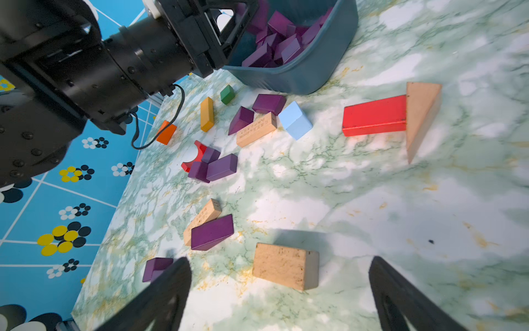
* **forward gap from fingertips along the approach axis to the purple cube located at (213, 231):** 5.1 inches
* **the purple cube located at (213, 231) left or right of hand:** left
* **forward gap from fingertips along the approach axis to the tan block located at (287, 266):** 1.8 inches
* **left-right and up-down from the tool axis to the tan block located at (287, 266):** right by 0.4 inches and down by 2.5 inches
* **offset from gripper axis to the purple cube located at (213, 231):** left by 3.5 inches and down by 4.4 inches
